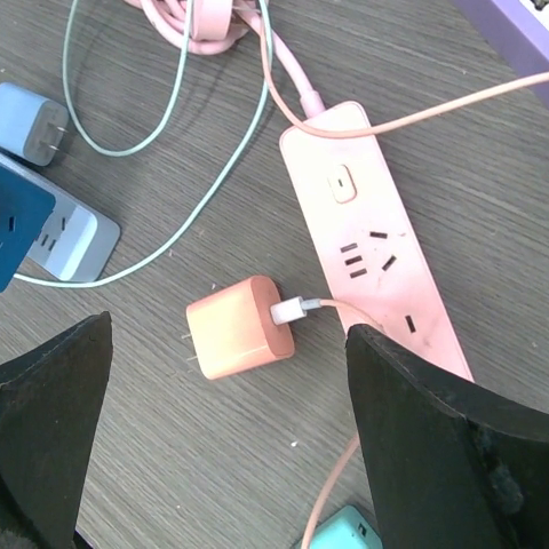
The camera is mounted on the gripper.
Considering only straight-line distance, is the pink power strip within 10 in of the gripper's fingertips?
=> yes
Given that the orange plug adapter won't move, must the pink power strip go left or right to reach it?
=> left
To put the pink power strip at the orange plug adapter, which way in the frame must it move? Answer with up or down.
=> down
